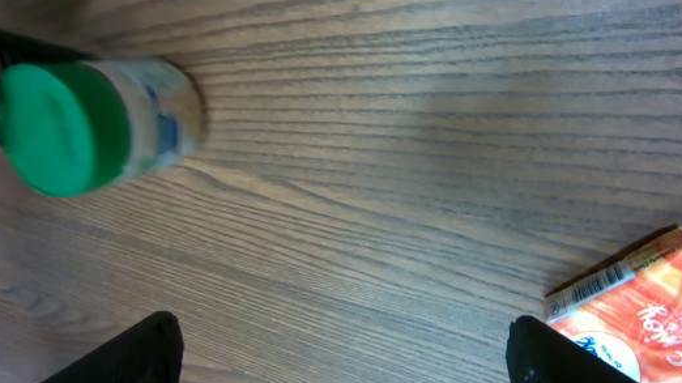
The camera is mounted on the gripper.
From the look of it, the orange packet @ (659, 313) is 0.181 metres from the camera.
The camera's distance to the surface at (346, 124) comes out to 0.235 metres.
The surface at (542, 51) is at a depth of 0.190 metres.
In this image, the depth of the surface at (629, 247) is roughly 0.200 metres.
